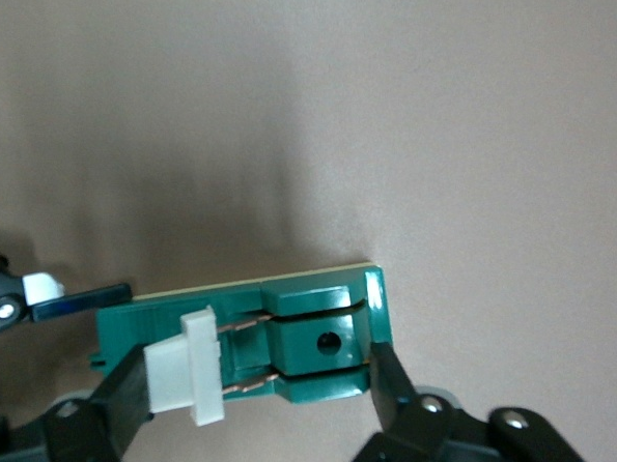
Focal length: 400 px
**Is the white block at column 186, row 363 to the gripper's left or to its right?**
Left

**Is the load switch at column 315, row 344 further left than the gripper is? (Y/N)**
N

